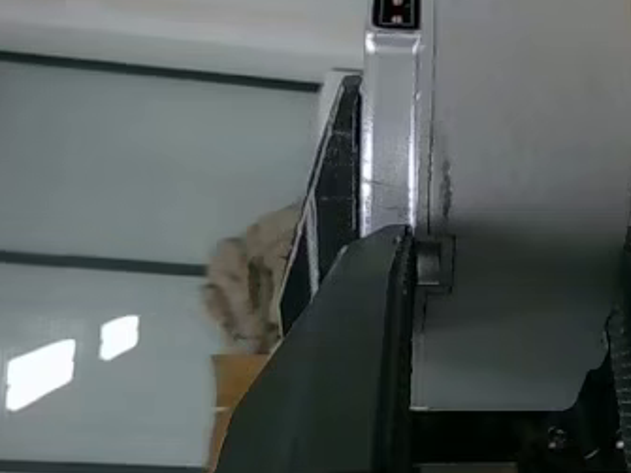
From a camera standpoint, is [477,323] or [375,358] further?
[477,323]

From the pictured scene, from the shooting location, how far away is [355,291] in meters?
0.076

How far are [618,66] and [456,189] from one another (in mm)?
25

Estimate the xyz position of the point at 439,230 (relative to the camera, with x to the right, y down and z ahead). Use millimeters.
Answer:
(15, -1, 90)

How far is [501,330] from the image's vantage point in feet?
0.318

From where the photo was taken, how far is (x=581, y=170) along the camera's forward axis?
0.280 ft

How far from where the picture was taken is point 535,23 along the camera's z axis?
0.089m

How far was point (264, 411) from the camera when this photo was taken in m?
0.068

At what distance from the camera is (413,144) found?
9.0 centimetres

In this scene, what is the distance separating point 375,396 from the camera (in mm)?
66

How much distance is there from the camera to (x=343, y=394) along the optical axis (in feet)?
0.219

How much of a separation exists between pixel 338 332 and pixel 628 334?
3.7cm

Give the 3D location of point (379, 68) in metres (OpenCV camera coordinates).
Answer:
(0.008, -0.021, 0.093)

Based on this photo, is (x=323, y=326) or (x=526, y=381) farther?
(x=526, y=381)

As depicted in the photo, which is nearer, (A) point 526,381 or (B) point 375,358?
(B) point 375,358

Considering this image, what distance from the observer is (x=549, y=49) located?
88 mm

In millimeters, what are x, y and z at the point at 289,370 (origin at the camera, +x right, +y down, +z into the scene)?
(-2, 12, 70)

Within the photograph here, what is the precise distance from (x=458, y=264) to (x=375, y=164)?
0.054 feet
